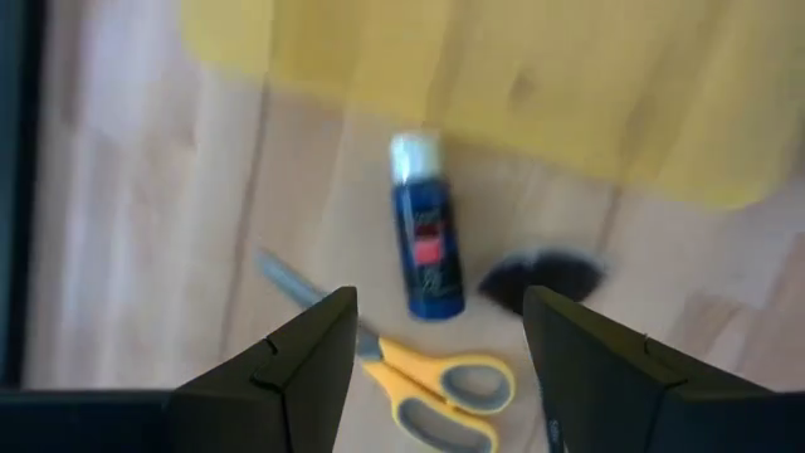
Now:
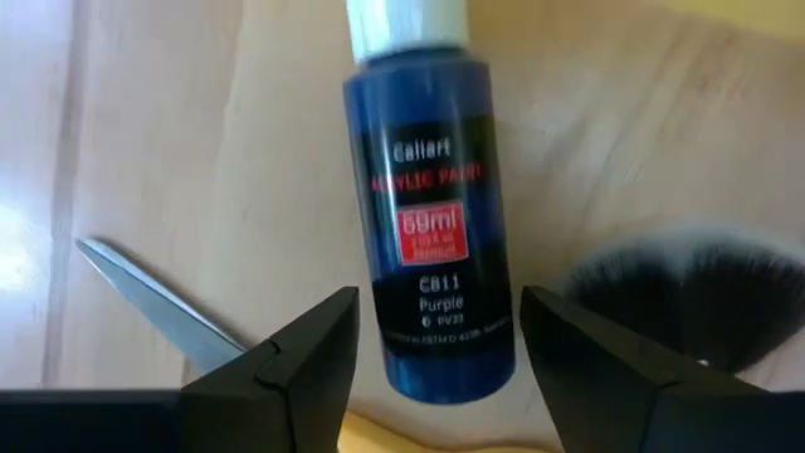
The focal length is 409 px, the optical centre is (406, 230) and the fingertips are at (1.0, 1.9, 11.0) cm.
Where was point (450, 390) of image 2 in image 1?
[434, 315]
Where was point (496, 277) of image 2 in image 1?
[454, 267]
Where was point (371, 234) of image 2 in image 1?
[402, 250]
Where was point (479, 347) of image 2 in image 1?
[450, 296]
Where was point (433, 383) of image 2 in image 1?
[430, 311]
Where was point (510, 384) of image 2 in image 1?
[464, 315]
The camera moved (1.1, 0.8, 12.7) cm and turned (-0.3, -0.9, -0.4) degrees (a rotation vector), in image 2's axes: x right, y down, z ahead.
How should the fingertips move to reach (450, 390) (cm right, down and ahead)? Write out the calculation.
Same point in image 1: (434, 315)
Lens distortion: small
Corrected for the turn = (434, 315) rotated by (0.3, 0.9, 0.4) degrees = (440, 313)
Shift in y = 313 − 390 = -77 px
Pixels from centre = 313 − 230 = 83 px
Depth = (focal length × move down − pixels from centre × move ahead) / shift = (409 × 0.8 − 83 × 12.7) / (-77) = (327.2 − 1054.1) / (-77) = -726.9 / (-77) = 9.4 cm
Right of the camera = (x − centre x) × depth / focal length = (450 − 406) × 9.4 / 409 = 1.0 cm
Down from the camera = (y − centre y) × depth / focal length = (390 − 230) × 9.4 / 409 = 3.7 cm
From the fingertips = (right, down, depth) − fingertips = (1.0, 3.7, 9.4) − (1.0, 1.9, 11.0) = (0.0, 1.8, -1.6) cm
If I closed now, would that point be between the fingertips? maybe
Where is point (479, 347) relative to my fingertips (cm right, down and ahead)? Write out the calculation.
Same point in image 1: (450, 296)
Lens distortion: small
Corrected for the turn = (450, 296) rotated by (0.3, 0.9, 0.4) degrees = (456, 294)
Shift in y = 294 − 347 = -53 px
Pixels from centre = 294 − 230 = 64 px
Depth = (focal length × move down − pixels from centre × move ahead) / shift = (409 × 0.8 − 64 × 12.7) / (-53) = (327.2 − 812.8) / (-53) = -485.6 / (-53) = 9.2 cm
Right of the camera = (x − centre x) × depth / focal length = (479 − 406) × 9.2 / 409 = 1.6 cm
Down from the camera = (y − centre y) × depth / focal length = (347 − 230) × 9.2 / 409 = 2.6 cm
From the fingertips = (right, down, depth) − fingertips = (1.6, 2.6, 9.2) − (1.0, 1.9, 11.0) = (0.6, 0.7, -1.8) cm
If I closed now, would that point be between the fingertips? yes
